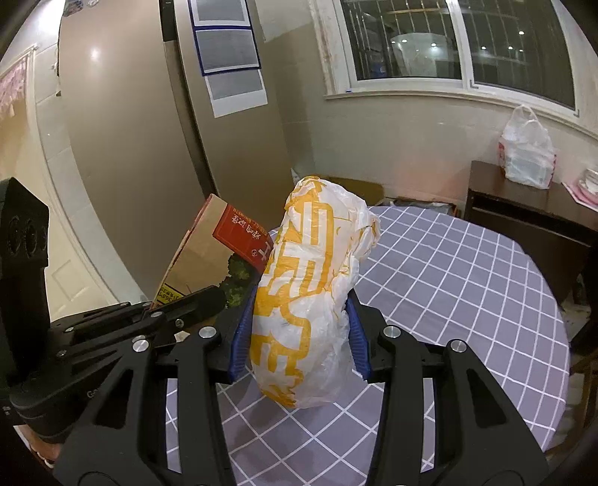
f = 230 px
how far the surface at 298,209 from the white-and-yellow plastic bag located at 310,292 4.3 cm
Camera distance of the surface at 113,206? 57.4 cm
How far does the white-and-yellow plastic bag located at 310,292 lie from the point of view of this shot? 9.9 cm
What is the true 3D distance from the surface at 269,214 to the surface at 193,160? 46.6 cm
